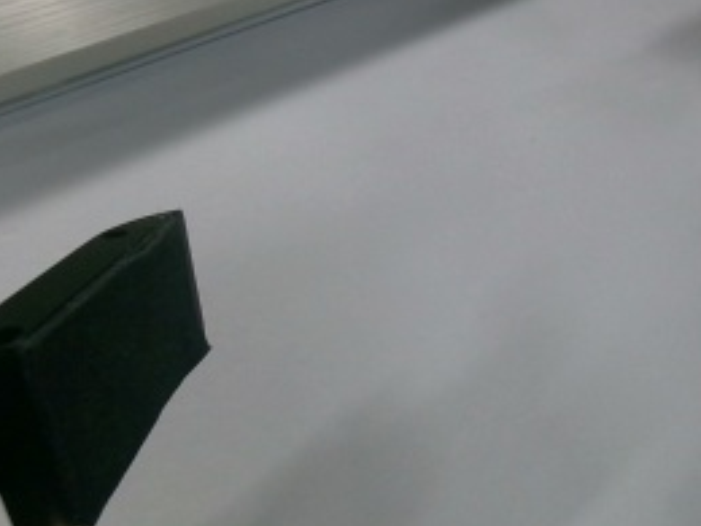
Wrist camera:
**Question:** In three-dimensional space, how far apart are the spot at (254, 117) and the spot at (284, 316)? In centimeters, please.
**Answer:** 8.4 cm

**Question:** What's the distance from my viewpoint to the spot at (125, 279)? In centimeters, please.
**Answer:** 8.1 cm

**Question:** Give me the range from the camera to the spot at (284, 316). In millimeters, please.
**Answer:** 163 mm

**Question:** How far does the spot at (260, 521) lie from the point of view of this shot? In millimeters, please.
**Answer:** 130 mm

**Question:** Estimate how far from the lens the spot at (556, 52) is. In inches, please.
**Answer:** 9.6 in

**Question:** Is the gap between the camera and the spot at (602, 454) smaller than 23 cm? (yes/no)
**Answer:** yes

